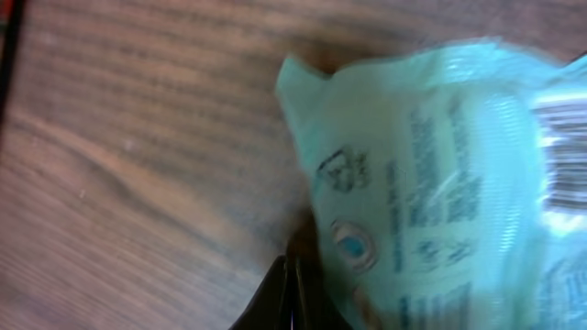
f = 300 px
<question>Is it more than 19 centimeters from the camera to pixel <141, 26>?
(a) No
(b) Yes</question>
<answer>a</answer>
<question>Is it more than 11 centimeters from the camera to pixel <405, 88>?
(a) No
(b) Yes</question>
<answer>a</answer>
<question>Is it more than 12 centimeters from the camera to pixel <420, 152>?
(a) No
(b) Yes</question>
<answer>a</answer>
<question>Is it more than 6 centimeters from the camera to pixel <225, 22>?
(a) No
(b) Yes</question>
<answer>b</answer>
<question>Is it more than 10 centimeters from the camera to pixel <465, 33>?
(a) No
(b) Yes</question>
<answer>a</answer>
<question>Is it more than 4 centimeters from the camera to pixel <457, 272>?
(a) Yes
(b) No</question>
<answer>a</answer>
